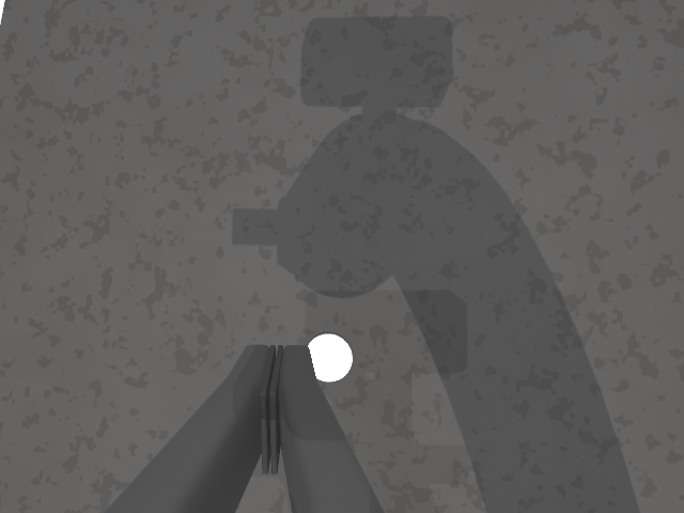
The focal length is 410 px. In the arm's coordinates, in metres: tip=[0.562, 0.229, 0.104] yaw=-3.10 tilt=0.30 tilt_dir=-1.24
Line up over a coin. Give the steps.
Coin: at (330, 357)
Where the gripper would land: (308, 333)
Error right in the picture ≈ 0.011 m
Error up in the picture ≈ -0.011 m
Picture right, in the arm's axes = (cos(yaw), sin(yaw)) = (cos(-3.10), sin(-3.10)) = (-0.999, -0.042)
Picture up, in the arm's axes = (-sin(yaw), cos(yaw)) = (0.042, -0.999)
Move = error right × picture right + error up × picture up = 0.011 × (-0.999, -0.042) + (-0.011) × (0.042, -0.999) = (-0.011, 0.011) m
New position = tip + move = (0.562, 0.229) + (-0.011, 0.011) = (0.551, 0.240) m
Length of the move = √((-0.011)² + 0.011²) = 0.016 m
Already lined up (within 0.02 m)? 0.016 < 0.02, so yes
